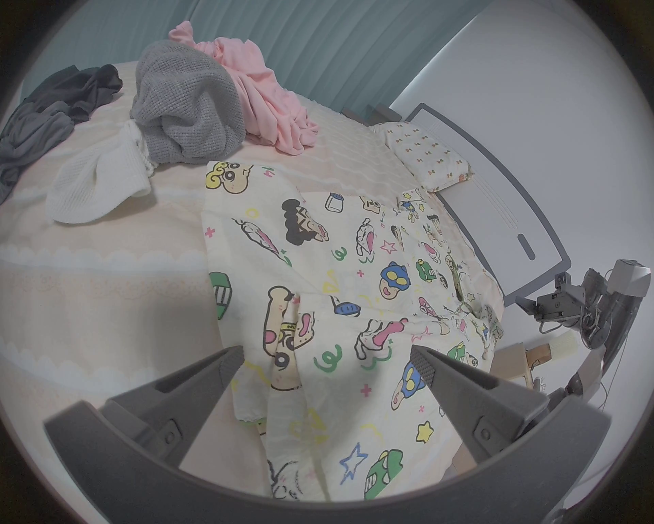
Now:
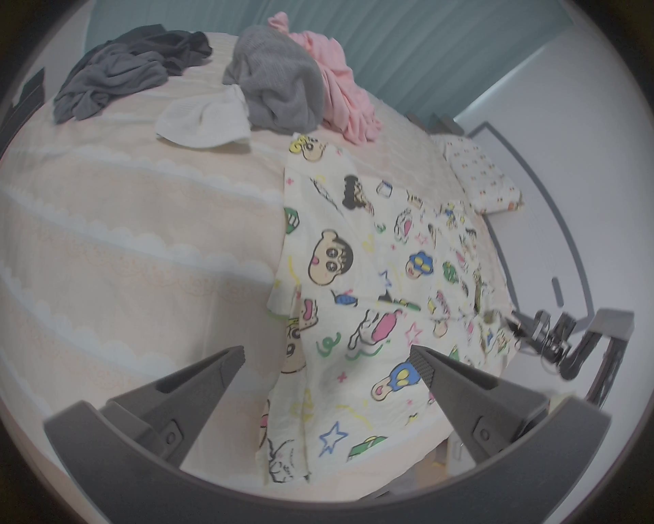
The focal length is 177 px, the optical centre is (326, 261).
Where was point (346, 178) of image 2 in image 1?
[285, 205]
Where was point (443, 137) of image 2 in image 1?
[382, 126]
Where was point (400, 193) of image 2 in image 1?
[353, 202]
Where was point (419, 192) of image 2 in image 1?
[372, 192]
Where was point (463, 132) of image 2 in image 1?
[401, 118]
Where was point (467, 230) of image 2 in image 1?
[429, 217]
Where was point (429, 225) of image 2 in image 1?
[392, 227]
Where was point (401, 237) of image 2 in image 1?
[367, 256]
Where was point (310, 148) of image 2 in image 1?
[231, 178]
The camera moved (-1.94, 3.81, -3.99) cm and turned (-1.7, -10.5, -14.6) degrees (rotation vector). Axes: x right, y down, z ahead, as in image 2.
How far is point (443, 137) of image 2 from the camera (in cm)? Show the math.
In image 1: (382, 126)
Lens distortion: too large to triangulate
Depth by eye ~ 88.0 cm
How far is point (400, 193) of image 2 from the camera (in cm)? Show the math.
In image 1: (353, 202)
Lens distortion: too large to triangulate
Depth by eye ~ 26.2 cm
